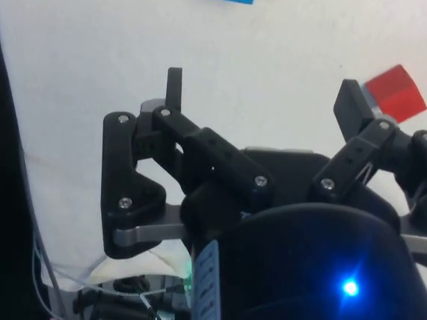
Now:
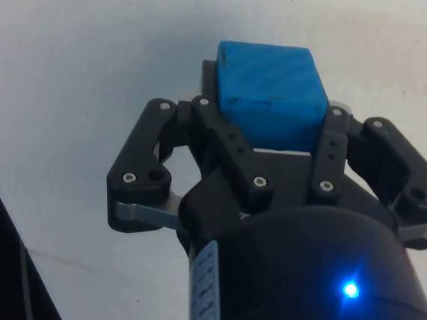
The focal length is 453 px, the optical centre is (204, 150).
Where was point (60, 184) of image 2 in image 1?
[66, 87]
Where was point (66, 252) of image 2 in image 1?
[57, 155]
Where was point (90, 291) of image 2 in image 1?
[68, 197]
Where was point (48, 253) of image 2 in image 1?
[41, 155]
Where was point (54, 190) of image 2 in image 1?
[60, 92]
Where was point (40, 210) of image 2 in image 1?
[43, 111]
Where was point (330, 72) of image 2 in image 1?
[275, 8]
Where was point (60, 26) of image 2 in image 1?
out of view
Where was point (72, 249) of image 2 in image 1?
[62, 152]
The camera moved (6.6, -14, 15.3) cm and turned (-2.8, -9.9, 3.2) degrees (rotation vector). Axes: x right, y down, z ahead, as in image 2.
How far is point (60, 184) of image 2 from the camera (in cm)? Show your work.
Match in image 1: (66, 87)
Lens distortion: small
With the camera's turn undone = (66, 87) rotated by (2.8, 9.9, -3.2) degrees = (144, 72)
Parallax in y = 72 - 184 = -112 px
Pixels from centre = 72 - 150 = -78 px
Depth = (focal length * move down - pixels from centre * move ahead) / parallax = (453 * (-14) - (-78) * 15.3) / (-112) = (-6342 - (-1193.4)) / (-112) = -5148.6 / (-112) = 46.0 cm
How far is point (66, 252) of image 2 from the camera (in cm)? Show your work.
Match in image 1: (57, 155)
Lens distortion: small
With the camera's turn undone = (57, 155) rotated by (2.8, 9.9, -3.2) degrees = (140, 139)
Parallax in y = 139 - 252 = -113 px
Pixels from centre = 139 - 150 = -11 px
Depth = (focal length * move down - pixels from centre * move ahead) / parallax = (453 * (-14) - (-11) * 15.3) / (-113) = (-6342 - (-168.3)) / (-113) = -6173.7 / (-113) = 54.6 cm
